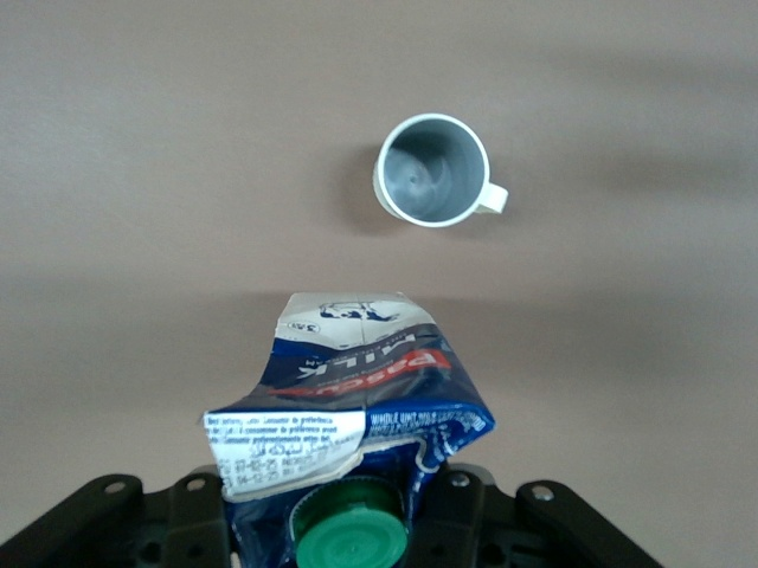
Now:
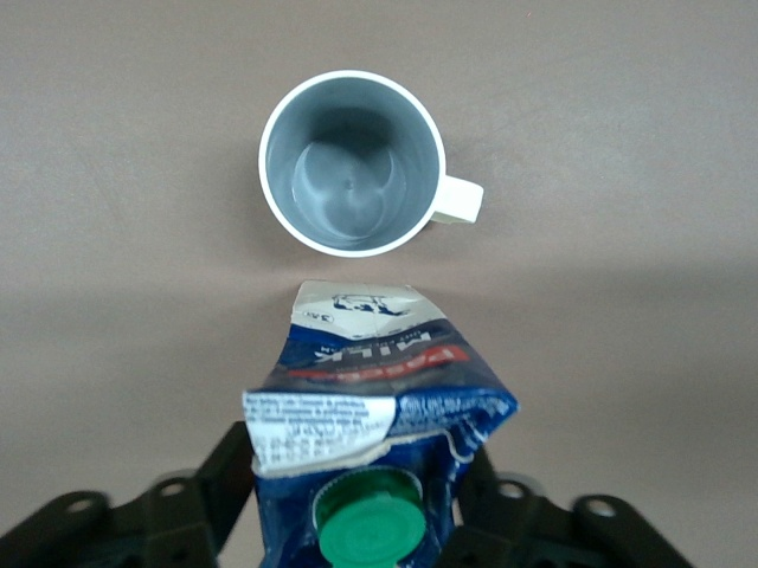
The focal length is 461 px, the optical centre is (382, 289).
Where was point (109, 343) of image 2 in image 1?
[235, 276]
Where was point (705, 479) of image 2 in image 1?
[638, 410]
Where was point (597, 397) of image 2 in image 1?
[568, 343]
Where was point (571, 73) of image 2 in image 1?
[569, 117]
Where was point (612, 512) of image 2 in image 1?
on the gripper
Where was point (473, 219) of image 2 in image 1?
[499, 210]
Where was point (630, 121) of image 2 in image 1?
[607, 152]
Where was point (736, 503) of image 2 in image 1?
[657, 428]
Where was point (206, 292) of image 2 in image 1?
[306, 246]
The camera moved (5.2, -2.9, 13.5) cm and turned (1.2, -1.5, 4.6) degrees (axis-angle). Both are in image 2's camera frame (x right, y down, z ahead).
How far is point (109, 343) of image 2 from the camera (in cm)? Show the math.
Same point in image 1: (235, 276)
Lens distortion: small
With the camera's turn undone = (235, 276) rotated by (-1.2, 1.5, -4.6) degrees = (248, 297)
Parallax in x = 248 − 109 = 139 px
Pixels from centre = 248 − 382 = -134 px
Depth = (focal length × move right − pixels from centre × move ahead) / parallax = (461 × 5.2 − (-134) × 13.5) / 139 = (2397.2 − (-1809)) / 139 = 4206.2 / 139 = 30.3 cm
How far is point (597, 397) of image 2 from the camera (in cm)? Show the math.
Same point in image 1: (568, 343)
Lens distortion: small
With the camera's turn undone = (568, 343) rotated by (-1.2, 1.5, -4.6) degrees = (587, 338)
Parallax in y = 338 − 397 = -59 px
Pixels from centre = 338 − 289 = 49 px
Depth = (focal length × move down − pixels from centre × move ahead) / parallax = (461 × (-2.9) − 49 × 13.5) / (-59) = (-1336.9 − 661.5) / (-59) = -1998.4 / (-59) = 33.9 cm
